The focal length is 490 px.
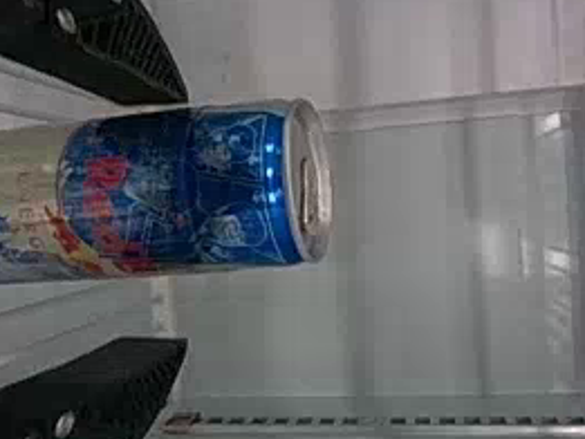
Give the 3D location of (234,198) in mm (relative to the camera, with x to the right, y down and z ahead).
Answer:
(-15, -6, 134)

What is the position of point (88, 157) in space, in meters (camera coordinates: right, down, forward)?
(-0.058, -0.018, 0.148)

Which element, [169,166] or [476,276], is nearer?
[169,166]

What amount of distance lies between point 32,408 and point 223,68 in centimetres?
23.8

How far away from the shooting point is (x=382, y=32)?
28.7cm

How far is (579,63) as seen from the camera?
0.26 meters

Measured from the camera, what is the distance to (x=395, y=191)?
11.70 inches

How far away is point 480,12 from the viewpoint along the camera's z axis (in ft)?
0.89

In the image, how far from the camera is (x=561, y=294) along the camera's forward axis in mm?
275

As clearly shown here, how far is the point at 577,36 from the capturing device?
0.842ft

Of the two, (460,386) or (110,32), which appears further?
(460,386)

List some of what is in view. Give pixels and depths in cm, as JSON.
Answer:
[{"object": "blue-and-silver drink can", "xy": [142, 189], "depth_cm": 14.2}]

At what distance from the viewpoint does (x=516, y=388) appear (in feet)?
0.93

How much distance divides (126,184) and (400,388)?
0.751ft

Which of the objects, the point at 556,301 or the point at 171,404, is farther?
the point at 171,404

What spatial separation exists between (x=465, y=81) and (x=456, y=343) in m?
0.16

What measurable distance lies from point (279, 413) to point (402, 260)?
0.398 ft

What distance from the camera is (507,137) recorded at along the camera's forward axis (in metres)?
0.28
